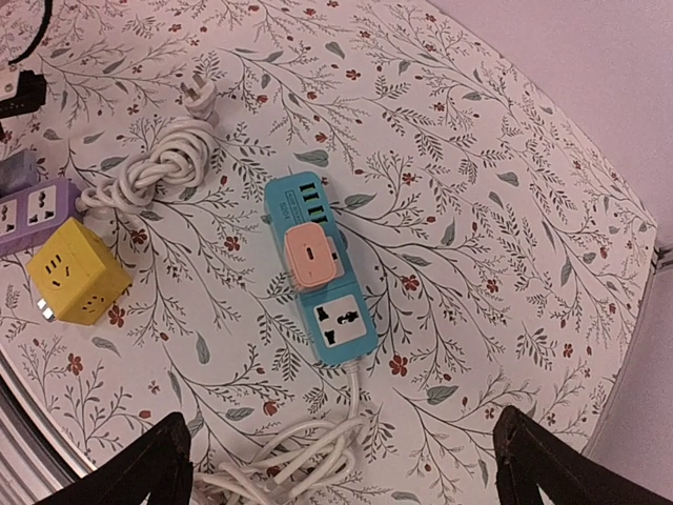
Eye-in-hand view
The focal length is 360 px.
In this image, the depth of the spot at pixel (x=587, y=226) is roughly 15.3 in.
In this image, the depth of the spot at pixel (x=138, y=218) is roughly 11.6 in.
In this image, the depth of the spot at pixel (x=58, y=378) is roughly 9.5 in.
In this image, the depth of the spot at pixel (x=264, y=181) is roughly 12.8 in.
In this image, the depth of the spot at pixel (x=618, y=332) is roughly 14.1 in.
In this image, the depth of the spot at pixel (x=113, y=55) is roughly 13.2 in.
